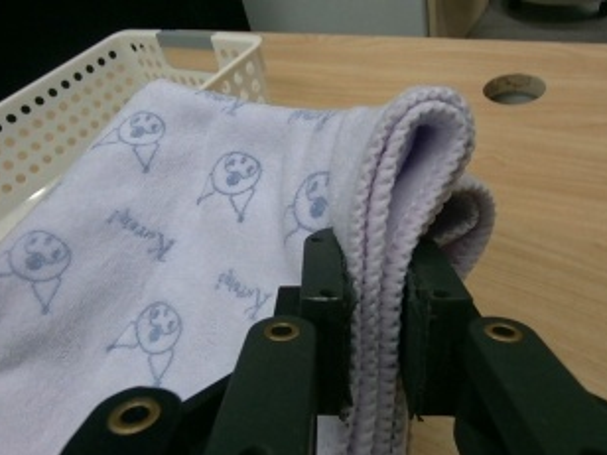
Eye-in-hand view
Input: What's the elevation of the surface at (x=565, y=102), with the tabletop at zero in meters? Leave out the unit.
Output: 0.000
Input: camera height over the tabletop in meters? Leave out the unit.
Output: 0.208
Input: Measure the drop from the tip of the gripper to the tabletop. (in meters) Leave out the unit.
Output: 0.122
